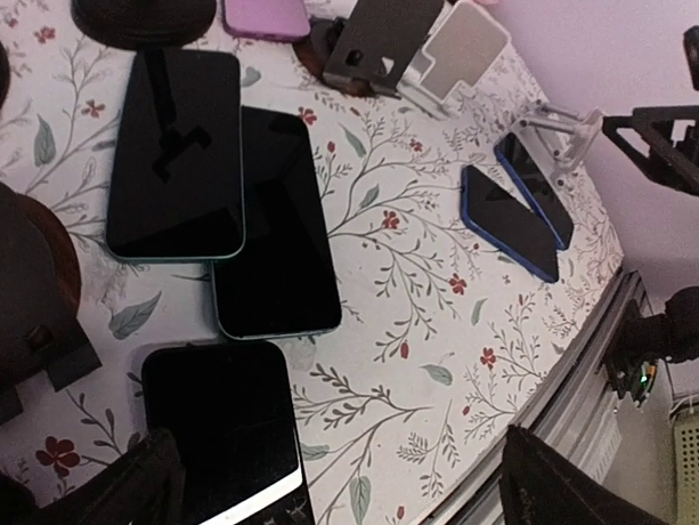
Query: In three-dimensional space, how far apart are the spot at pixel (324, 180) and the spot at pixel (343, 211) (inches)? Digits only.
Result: 1.0
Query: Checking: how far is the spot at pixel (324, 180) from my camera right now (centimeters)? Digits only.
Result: 25.2
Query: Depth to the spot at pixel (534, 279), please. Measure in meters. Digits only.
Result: 0.358
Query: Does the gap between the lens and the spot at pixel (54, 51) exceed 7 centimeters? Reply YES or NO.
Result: YES.
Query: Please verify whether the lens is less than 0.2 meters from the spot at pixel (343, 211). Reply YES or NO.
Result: NO.
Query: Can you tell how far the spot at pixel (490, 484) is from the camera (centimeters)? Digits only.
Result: 24.8
